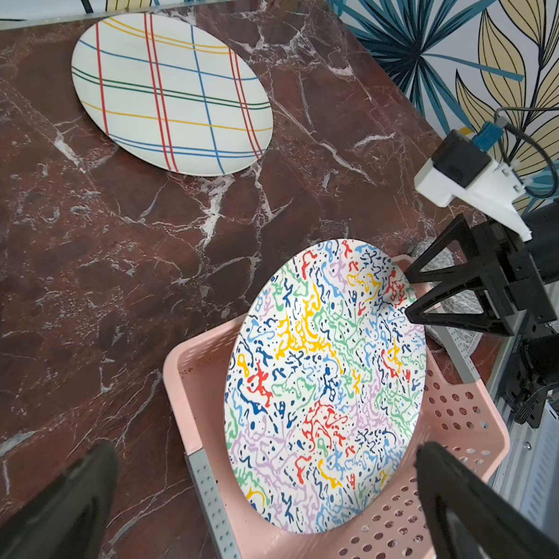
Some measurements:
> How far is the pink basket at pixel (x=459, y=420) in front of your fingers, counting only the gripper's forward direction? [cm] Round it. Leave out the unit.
18
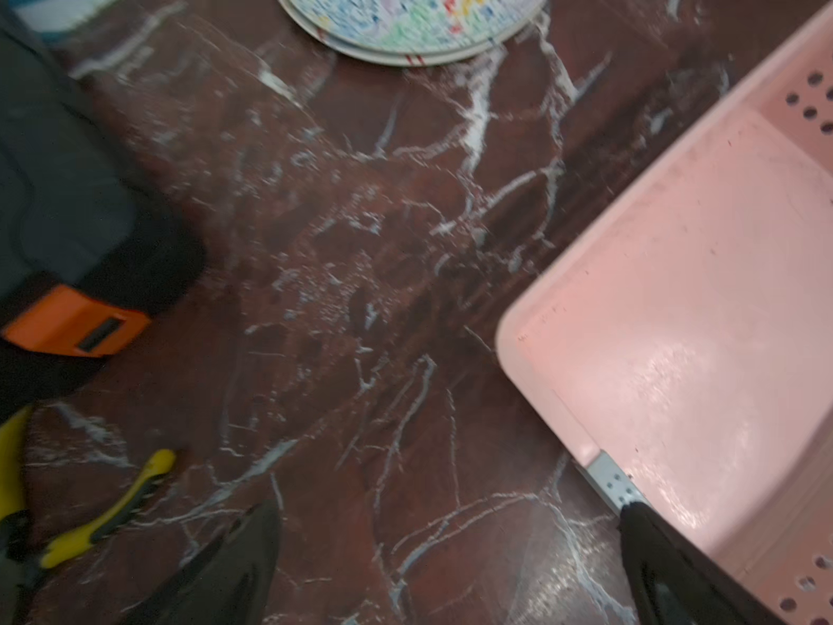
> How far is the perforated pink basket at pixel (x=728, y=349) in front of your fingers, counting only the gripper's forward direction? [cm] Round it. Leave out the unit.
14
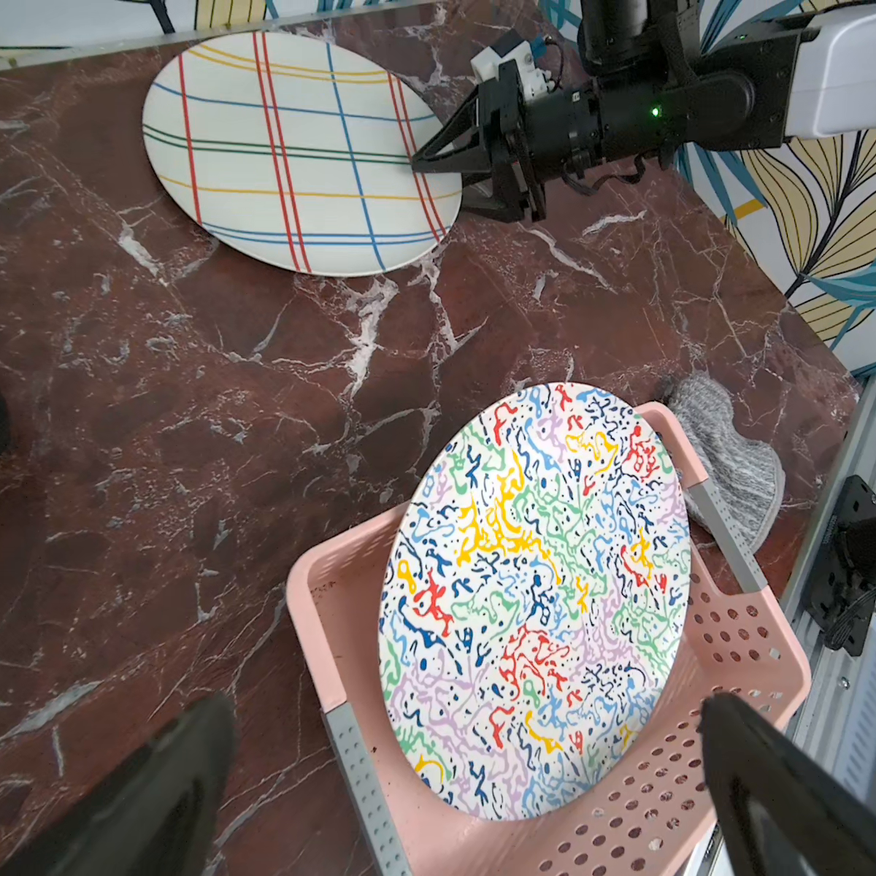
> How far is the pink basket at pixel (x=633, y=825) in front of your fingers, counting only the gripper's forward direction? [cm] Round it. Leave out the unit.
10
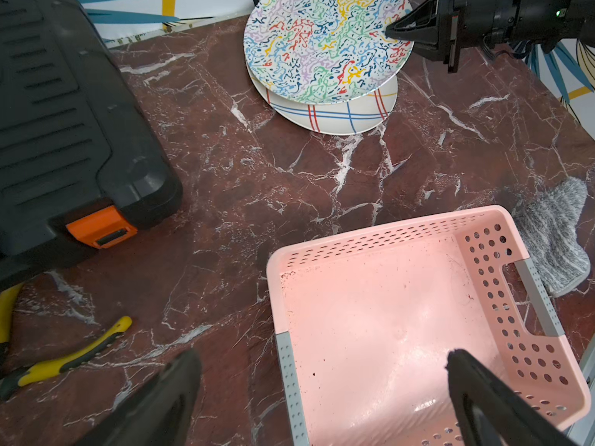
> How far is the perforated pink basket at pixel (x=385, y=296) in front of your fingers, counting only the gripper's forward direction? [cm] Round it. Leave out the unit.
19
